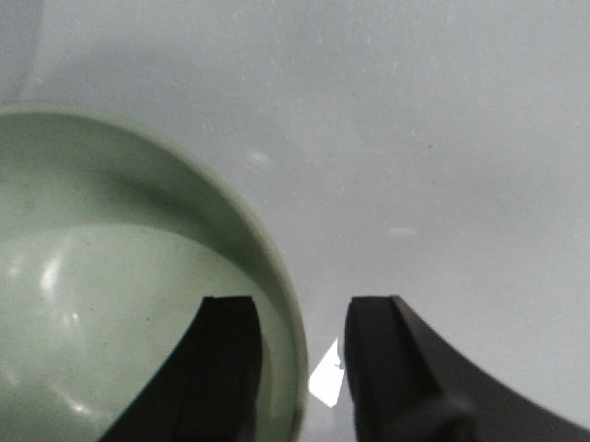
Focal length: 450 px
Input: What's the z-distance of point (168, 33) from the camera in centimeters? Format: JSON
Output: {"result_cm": 16.7}
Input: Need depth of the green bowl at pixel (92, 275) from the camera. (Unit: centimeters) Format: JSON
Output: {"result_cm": 16.6}
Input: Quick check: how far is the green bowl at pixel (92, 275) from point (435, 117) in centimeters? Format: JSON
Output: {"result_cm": 13.5}
